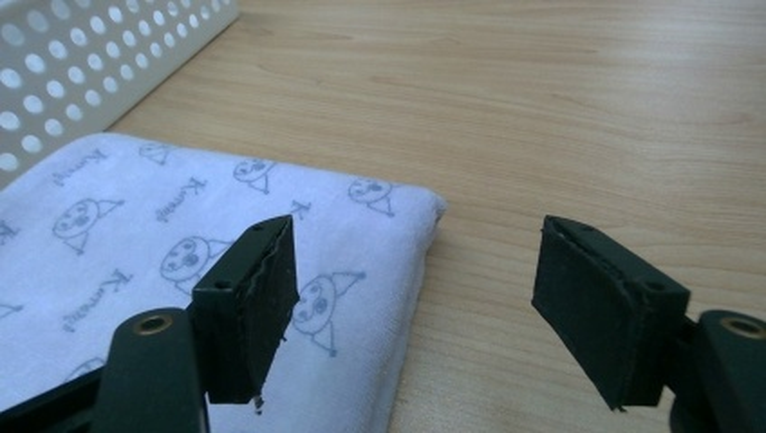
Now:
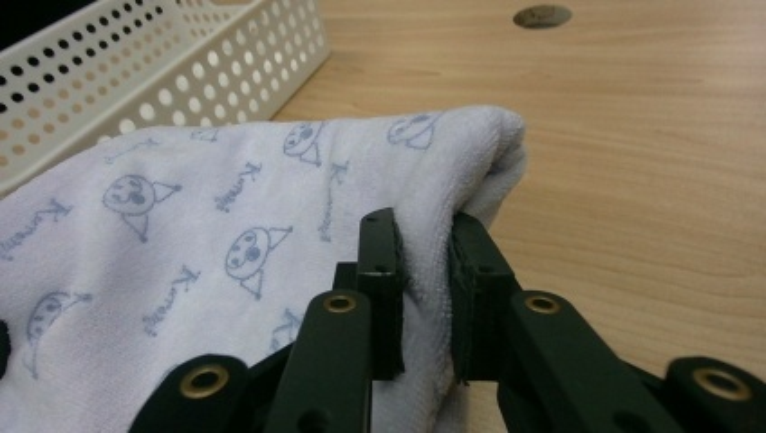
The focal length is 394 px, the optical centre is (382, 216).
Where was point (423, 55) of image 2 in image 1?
[337, 19]
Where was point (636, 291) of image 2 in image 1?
[522, 244]
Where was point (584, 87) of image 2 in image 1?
[491, 54]
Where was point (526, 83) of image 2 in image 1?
[436, 49]
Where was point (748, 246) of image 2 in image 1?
[624, 199]
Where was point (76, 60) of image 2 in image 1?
out of view
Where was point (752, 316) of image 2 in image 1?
hidden
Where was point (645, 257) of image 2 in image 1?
[533, 211]
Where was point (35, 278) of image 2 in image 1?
out of view
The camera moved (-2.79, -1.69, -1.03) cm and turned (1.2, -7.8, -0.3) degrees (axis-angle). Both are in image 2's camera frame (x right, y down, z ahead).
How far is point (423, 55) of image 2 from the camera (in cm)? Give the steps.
Same point in image 1: (337, 19)
Lens distortion: small
Corrected for the turn = (337, 19) rotated by (-1.2, 7.8, 0.3) degrees = (392, 30)
Disparity in x = 392 - 423 = -31 px
Pixels from centre = 392 - 382 = 10 px
Depth = (focal length * move right - pixels from centre * move ahead) / disparity = (394 * (-2.79) - 10 * (-1.03)) / (-31) = (-1099.26 - (-10.3)) / (-31) = -1088.96 / (-31) = 35.1 cm
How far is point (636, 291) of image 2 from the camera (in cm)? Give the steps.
Same point in image 1: (522, 244)
Lens distortion: small
Corrected for the turn = (522, 244) rotated by (-1.2, 7.8, 0.3) degrees = (586, 255)
Disparity in x = 586 - 636 = -50 px
Pixels from centre = 586 - 382 = 204 px
Depth = (focal length * move right - pixels from centre * move ahead) / disparity = (394 * (-2.79) - 204 * (-1.03)) / (-50) = (-1099.26 - (-210.12)) / (-50) = -889.14 / (-50) = 17.8 cm
